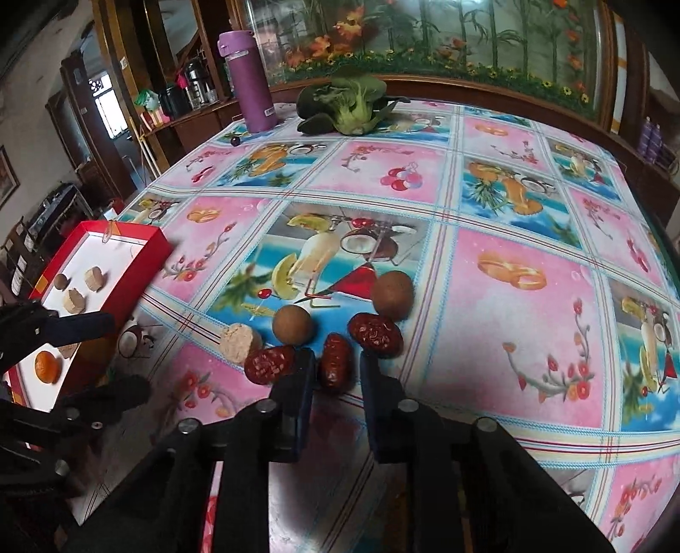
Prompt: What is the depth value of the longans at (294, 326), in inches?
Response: Approximately 5.0 inches

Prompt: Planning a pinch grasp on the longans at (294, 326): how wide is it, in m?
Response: Approximately 0.023 metres

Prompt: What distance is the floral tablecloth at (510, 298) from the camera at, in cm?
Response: Approximately 13.7 centimetres

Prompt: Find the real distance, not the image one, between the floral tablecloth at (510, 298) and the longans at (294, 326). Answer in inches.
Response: Approximately 5.1 inches

